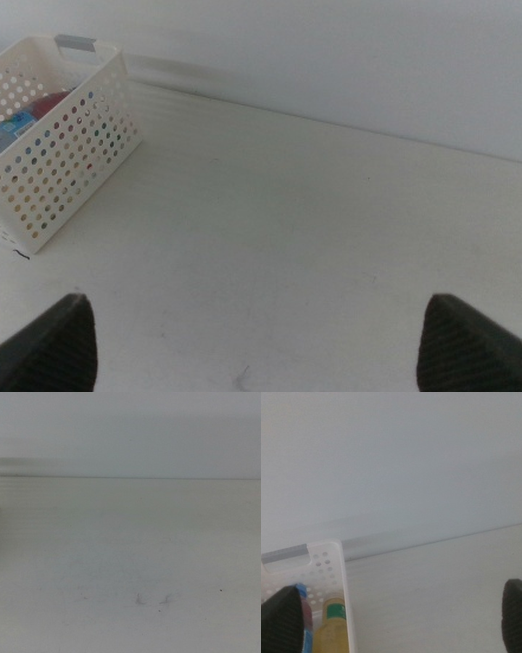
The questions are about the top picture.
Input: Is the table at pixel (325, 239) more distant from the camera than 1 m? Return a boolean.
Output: false
